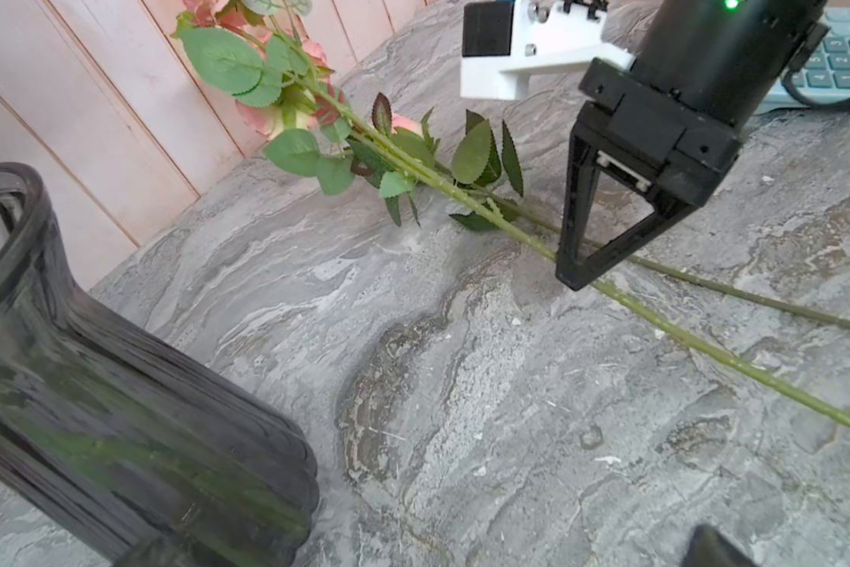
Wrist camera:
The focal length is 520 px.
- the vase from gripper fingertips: 15.5 centimetres
